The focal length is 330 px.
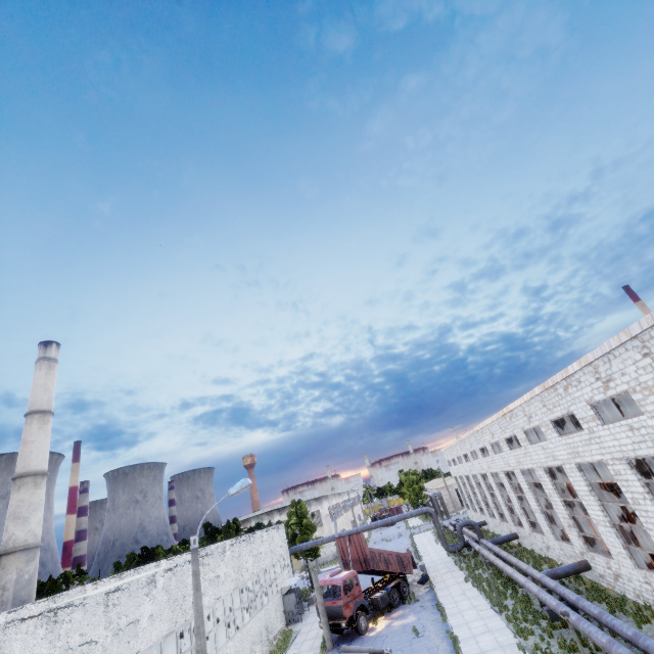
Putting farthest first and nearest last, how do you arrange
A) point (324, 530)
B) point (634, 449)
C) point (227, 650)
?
point (324, 530) → point (227, 650) → point (634, 449)

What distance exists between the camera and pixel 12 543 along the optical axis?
28.3m

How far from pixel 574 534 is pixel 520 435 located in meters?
6.52

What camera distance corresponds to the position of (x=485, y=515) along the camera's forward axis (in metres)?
42.8

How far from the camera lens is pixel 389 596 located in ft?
86.1

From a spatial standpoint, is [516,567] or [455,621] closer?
[455,621]

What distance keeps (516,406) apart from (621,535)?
27.1ft

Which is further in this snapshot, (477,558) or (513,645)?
(477,558)

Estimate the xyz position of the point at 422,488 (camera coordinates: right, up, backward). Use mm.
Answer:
(20563, -34858, -70375)

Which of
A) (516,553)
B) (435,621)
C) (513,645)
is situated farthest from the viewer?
(516,553)

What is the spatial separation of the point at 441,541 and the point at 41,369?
1866 inches

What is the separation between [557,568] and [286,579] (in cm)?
2377

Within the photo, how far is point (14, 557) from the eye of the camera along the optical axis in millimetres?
27922

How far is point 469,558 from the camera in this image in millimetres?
33344

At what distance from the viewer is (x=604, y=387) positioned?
48.1 ft

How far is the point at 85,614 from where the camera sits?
13.6 meters

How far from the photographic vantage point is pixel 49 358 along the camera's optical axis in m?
37.2

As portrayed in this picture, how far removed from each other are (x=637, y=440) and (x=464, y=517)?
171 feet

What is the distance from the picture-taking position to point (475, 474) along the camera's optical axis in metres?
43.3

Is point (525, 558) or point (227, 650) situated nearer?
point (227, 650)

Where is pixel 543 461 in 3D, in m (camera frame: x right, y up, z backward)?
(14.85, -9.23, -22.47)

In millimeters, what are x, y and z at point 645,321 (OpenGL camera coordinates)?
(11111, 196, -11414)

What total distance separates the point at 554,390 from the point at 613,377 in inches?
190
